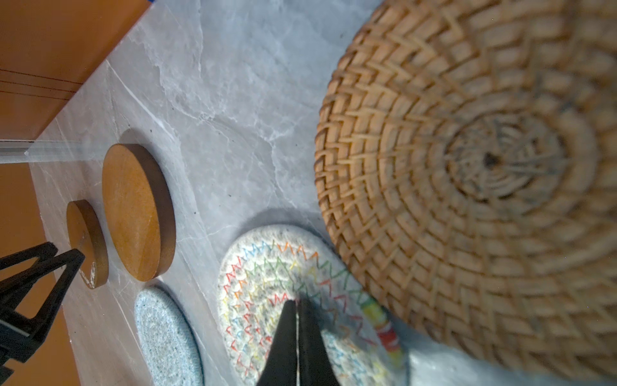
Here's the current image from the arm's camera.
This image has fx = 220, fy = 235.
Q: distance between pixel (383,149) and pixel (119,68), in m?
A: 0.222 meters
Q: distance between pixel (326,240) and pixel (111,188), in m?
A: 0.208 meters
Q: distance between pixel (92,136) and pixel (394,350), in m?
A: 0.324 meters
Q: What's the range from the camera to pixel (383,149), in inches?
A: 2.8 inches
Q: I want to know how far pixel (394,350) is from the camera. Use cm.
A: 7.8 centimeters
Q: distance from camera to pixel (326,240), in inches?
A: 3.7 inches
